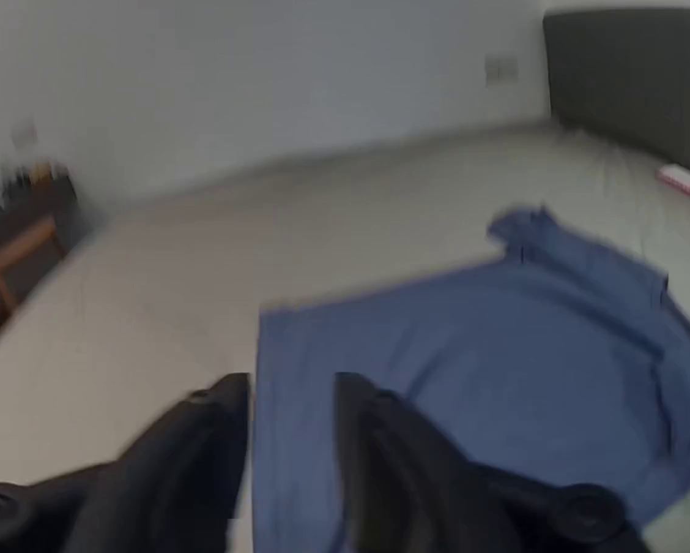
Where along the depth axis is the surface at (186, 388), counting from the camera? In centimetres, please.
44.8 cm

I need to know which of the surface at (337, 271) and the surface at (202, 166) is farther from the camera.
the surface at (202, 166)

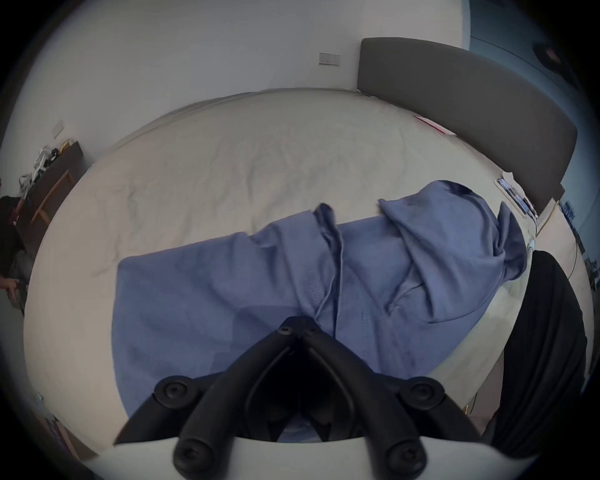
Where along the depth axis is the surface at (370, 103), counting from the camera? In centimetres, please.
67.3 cm

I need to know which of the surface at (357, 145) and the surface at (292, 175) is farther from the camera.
the surface at (357, 145)

